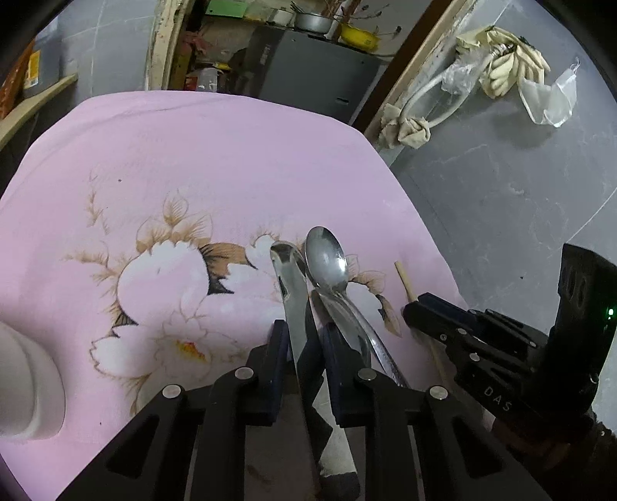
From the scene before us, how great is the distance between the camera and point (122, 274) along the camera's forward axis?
0.098 m

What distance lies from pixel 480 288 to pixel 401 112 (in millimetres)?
542

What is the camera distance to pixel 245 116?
22.3 cm

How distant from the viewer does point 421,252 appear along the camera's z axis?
0.719 feet

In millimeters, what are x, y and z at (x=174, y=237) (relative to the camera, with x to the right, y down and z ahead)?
(-75, -17, 121)

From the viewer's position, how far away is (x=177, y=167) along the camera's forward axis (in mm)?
148

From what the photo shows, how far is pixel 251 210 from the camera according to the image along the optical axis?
15.6 cm

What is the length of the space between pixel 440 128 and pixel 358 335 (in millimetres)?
788

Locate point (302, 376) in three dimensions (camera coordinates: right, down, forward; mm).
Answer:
(-1, 54, 109)

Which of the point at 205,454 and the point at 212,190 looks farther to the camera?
the point at 212,190

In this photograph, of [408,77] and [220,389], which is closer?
[220,389]

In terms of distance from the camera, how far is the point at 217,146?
0.178m

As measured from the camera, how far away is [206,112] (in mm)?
201

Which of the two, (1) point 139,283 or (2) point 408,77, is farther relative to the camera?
(2) point 408,77

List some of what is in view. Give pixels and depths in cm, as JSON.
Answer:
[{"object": "shiny metal utensil", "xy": [289, 278], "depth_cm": 14.0}]

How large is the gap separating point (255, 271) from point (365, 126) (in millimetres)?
817

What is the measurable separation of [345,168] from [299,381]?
0.717 ft

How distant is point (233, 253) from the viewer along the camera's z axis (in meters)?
0.132
